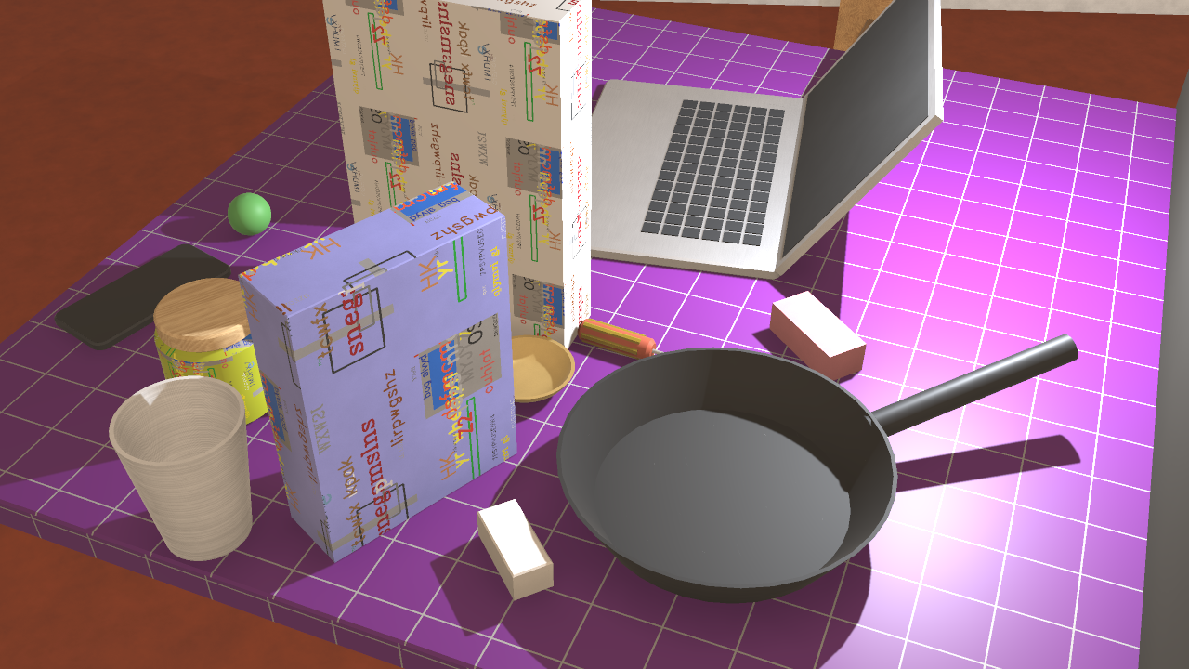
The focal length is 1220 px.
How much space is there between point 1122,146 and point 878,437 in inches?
23.80

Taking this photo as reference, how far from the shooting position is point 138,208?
2.582 metres

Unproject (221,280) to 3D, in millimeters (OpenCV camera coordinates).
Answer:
(-288, -42, 946)

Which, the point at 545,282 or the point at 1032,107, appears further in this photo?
the point at 1032,107

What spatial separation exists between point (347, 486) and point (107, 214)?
1.977 m

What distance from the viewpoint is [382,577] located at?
838mm

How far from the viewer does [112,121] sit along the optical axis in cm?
287.2

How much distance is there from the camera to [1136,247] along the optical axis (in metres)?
1.149

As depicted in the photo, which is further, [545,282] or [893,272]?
[893,272]

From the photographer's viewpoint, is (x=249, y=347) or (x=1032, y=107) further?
(x=1032, y=107)

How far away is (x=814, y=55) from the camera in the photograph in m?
1.459

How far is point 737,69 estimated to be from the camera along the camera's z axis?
1431 millimetres

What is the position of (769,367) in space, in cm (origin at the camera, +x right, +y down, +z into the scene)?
(13.6, 2.6, 95.4)

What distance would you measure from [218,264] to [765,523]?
1.823 ft

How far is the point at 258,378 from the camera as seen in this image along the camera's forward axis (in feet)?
3.072

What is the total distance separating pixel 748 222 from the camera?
115.8 cm

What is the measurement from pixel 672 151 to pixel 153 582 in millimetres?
1063
